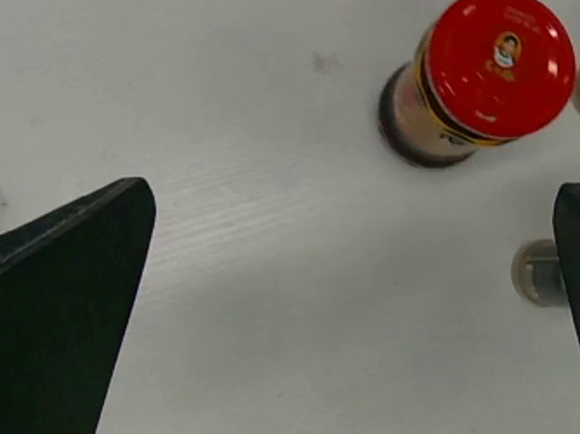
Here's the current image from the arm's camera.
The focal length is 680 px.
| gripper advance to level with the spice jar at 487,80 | 0.11 m. |
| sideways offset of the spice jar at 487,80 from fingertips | 0.05 m right. |
